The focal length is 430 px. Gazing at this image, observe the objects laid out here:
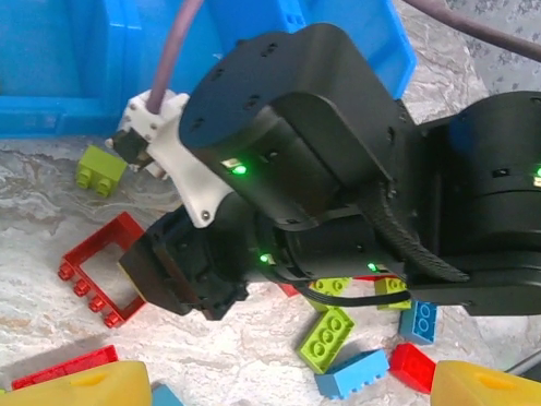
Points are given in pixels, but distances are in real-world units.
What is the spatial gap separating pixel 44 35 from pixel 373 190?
0.360 meters

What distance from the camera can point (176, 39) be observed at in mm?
206

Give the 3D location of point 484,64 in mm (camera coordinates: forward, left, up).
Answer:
(826, -417, 268)

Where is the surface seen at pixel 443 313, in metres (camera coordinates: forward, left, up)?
(0.495, -0.206, -0.132)

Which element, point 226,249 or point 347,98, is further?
point 226,249

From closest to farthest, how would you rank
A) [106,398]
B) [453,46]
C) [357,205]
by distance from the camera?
[106,398] → [357,205] → [453,46]

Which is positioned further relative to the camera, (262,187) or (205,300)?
(205,300)

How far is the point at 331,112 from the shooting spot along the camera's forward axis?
13.7 cm

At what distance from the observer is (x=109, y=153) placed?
37.6 cm

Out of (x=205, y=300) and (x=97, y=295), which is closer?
(x=205, y=300)

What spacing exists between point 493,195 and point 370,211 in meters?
0.044

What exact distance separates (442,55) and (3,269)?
0.699 meters

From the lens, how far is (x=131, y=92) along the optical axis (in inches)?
12.90

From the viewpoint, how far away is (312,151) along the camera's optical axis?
15.4 cm

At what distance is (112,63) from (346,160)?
0.733 ft

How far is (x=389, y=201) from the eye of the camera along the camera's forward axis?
0.510 feet

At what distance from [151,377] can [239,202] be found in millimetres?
175

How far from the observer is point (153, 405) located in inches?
11.96

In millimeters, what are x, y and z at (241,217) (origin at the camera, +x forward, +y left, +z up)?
(232, 15, -8)

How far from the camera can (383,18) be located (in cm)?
48.1

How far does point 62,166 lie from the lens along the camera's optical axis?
1.161 ft

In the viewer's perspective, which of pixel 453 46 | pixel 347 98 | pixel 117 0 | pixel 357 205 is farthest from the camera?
pixel 453 46

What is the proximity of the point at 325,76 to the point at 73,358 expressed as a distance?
0.276 meters
